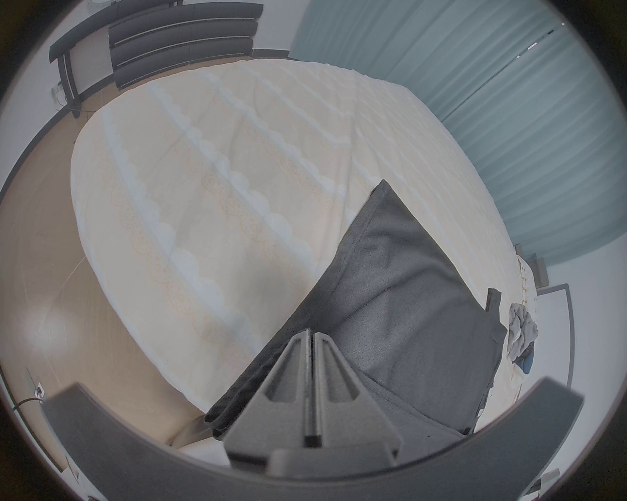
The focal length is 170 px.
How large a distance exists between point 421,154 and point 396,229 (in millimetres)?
299

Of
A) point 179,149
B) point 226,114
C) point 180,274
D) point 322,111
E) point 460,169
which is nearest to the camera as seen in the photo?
point 180,274

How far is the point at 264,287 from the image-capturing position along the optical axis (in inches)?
5.03

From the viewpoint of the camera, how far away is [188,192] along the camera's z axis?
0.402 feet

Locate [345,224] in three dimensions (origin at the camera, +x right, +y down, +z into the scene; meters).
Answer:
(0.034, -0.027, 0.175)

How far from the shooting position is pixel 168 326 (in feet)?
0.30

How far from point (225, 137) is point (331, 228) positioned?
15.4 centimetres

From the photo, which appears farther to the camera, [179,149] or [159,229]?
[179,149]

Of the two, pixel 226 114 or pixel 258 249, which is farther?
pixel 226 114

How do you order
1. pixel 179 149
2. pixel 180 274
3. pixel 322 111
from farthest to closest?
pixel 322 111 > pixel 179 149 > pixel 180 274

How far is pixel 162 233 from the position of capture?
107 mm

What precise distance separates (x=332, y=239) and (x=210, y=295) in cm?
11.6

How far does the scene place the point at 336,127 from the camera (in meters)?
0.23

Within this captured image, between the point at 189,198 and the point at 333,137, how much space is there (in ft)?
0.67

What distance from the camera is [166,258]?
104 millimetres

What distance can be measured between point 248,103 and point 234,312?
0.835 ft

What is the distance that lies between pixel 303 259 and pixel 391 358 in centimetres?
13.5

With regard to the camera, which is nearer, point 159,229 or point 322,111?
point 159,229

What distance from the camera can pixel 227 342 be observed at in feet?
0.35

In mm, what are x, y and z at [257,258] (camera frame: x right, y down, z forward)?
(-44, 6, 132)

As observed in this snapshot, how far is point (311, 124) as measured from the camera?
0.21 metres

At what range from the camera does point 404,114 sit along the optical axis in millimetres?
416

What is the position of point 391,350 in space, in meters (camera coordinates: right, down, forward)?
(0.080, 0.102, 0.147)
